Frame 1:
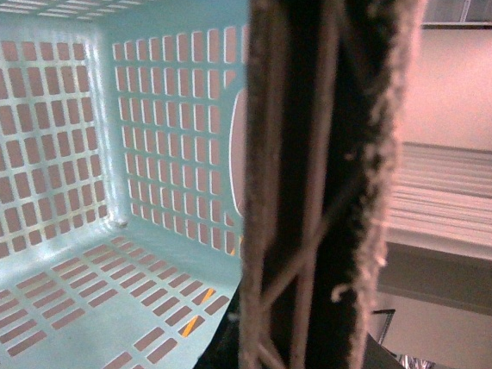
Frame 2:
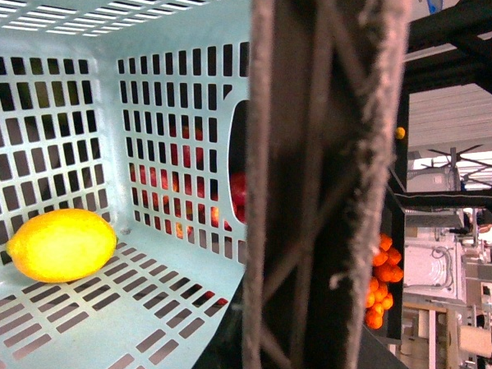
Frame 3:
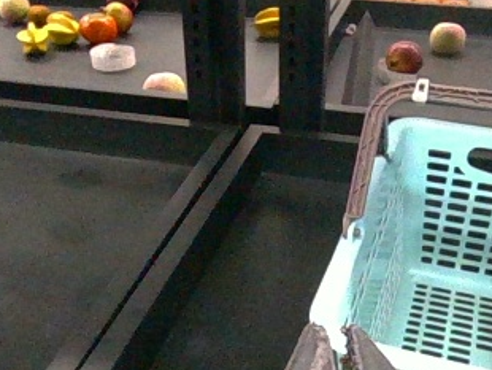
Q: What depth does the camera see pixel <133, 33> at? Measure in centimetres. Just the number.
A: 164.6
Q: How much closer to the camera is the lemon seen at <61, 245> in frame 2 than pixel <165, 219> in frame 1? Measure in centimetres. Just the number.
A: 7.1
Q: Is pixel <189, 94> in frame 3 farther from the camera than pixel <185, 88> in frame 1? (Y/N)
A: Y.
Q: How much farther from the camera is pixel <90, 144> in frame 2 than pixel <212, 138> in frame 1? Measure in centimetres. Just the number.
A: 4.6
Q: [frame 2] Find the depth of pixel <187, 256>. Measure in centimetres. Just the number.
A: 31.4
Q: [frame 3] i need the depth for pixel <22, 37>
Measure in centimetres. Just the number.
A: 150.2
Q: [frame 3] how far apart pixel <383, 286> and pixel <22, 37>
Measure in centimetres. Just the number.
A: 118.5
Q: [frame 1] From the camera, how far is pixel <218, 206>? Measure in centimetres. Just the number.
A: 29.0
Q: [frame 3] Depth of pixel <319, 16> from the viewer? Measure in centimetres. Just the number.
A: 88.4
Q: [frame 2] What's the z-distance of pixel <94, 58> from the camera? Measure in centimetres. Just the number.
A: 29.5
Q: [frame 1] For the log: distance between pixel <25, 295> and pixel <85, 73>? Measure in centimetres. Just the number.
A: 19.4
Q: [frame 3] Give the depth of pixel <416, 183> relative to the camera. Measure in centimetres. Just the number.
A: 70.6
